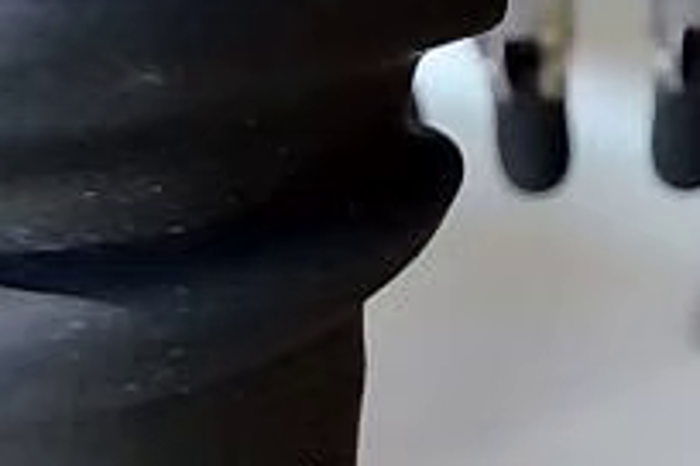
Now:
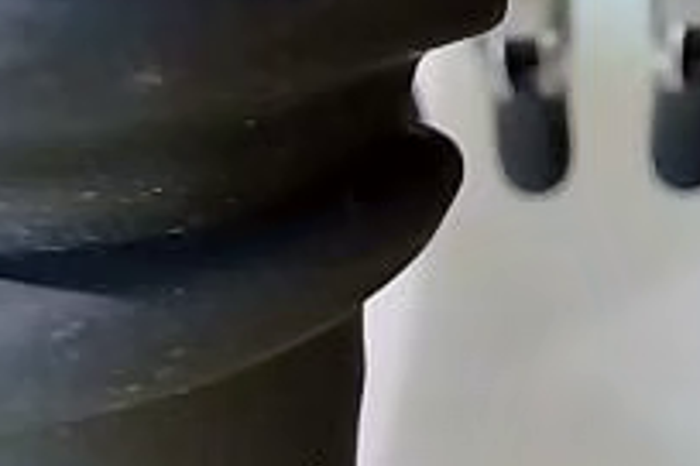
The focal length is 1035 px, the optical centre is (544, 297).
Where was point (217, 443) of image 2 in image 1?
on the gripper
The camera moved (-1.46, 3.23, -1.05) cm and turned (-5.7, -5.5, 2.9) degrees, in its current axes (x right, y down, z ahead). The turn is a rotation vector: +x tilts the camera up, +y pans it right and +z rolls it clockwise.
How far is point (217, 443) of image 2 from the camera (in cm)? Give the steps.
Match in image 1: it moves with the camera, so can't triangulate
Depth by eye ≈ 7.6 cm
